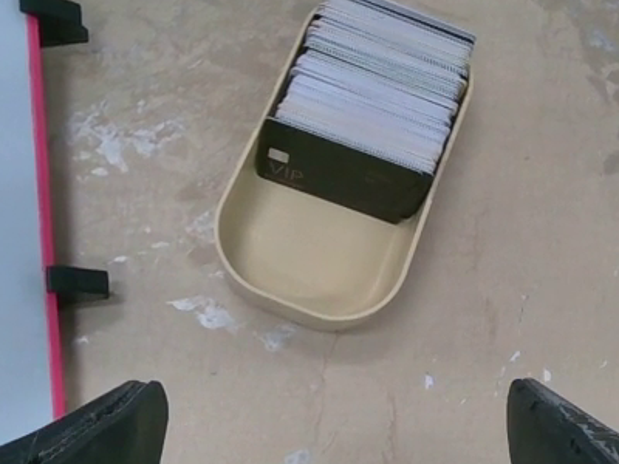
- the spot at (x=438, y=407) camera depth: 0.360 meters.
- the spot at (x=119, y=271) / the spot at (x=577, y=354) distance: 0.265 meters.
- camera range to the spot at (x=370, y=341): 0.369 meters.
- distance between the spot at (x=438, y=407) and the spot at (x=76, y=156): 0.246 meters.
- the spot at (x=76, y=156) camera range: 0.389 meters.
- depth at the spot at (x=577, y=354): 0.376 meters.
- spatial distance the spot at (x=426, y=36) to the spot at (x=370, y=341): 0.170 meters.
